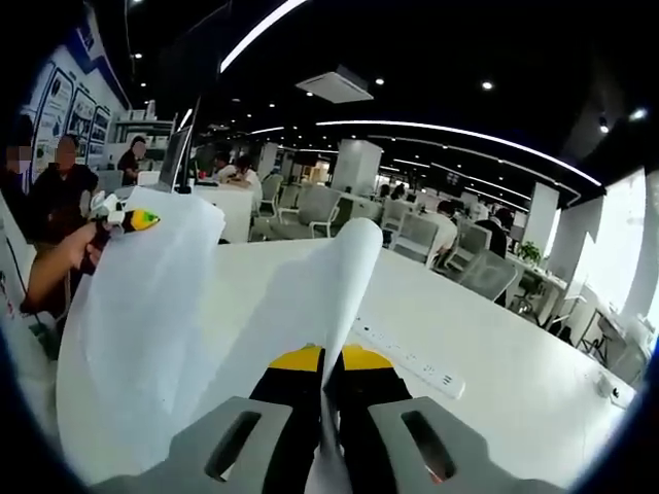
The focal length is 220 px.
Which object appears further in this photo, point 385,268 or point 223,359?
point 385,268

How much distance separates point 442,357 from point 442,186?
2.764 metres

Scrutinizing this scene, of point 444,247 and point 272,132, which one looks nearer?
point 444,247

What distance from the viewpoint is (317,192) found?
8.705 ft

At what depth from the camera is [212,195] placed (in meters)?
1.767

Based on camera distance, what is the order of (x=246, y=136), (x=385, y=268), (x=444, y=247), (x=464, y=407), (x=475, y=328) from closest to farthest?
(x=464, y=407), (x=475, y=328), (x=385, y=268), (x=444, y=247), (x=246, y=136)

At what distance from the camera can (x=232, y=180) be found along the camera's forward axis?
2352 mm

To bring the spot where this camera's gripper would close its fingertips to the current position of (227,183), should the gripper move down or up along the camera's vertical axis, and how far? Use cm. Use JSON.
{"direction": "up", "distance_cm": 85.6}

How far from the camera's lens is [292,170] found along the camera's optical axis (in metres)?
5.423

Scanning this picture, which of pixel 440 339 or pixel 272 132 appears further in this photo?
pixel 272 132

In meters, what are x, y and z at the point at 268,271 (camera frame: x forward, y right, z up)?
(0.572, -0.168, -0.057)

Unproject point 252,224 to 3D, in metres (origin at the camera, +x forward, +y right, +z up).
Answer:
(2.630, -0.985, 0.326)

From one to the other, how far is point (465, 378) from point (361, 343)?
0.743 ft

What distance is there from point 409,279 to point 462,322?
26.9 centimetres

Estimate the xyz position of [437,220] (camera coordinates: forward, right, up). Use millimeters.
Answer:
(2030, 1102, 306)

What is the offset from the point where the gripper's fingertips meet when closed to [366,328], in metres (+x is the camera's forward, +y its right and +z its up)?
(0.297, 0.063, -0.107)

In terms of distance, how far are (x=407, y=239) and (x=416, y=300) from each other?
1748mm

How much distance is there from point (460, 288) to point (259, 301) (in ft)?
2.448

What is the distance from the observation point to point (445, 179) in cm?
248.7

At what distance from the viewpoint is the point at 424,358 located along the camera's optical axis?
0.354 meters

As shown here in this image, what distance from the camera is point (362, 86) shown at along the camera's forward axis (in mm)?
2554

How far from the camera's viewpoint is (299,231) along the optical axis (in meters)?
2.345

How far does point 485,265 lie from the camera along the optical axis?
927 millimetres

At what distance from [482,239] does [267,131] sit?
18.279 ft

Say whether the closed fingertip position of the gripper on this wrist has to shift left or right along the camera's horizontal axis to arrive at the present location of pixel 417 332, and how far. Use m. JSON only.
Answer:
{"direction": "right", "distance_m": 0.185}

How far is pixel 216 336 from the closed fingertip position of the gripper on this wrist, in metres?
0.281

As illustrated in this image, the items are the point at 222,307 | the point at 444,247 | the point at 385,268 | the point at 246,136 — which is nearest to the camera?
the point at 222,307
